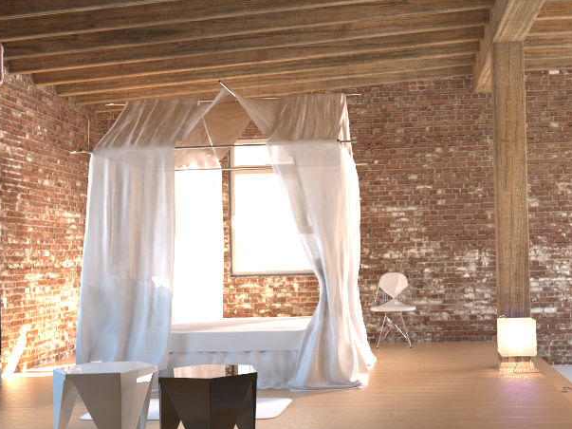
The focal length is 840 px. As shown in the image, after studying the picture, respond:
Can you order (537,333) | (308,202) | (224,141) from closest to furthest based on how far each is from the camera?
(308,202)
(224,141)
(537,333)

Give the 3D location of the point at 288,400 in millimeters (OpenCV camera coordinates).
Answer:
(32, 1441, 6471)

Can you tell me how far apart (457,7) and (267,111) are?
1.99 metres

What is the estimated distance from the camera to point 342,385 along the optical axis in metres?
6.95

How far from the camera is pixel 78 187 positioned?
1058 centimetres

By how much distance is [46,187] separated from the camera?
967 cm

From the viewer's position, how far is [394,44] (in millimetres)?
8887

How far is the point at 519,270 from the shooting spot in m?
7.79

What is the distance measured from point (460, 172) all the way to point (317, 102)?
321cm

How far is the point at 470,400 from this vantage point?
20.4ft

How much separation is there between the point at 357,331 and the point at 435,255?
2422 mm

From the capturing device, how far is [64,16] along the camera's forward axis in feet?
24.9

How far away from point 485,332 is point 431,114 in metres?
2.85

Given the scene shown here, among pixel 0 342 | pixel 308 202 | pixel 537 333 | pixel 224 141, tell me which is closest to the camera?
pixel 308 202

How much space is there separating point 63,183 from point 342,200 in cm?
428

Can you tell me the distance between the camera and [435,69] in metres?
10.6

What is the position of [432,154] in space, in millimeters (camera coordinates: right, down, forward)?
(1859, -765, 10568)

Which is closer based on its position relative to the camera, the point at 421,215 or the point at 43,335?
the point at 43,335

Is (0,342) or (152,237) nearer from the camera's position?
(152,237)

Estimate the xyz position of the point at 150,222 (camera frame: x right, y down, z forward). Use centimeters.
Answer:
(-118, 7, 741)

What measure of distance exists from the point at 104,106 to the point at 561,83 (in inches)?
232

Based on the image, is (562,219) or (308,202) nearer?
(308,202)

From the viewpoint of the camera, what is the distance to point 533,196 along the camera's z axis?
10.4 m
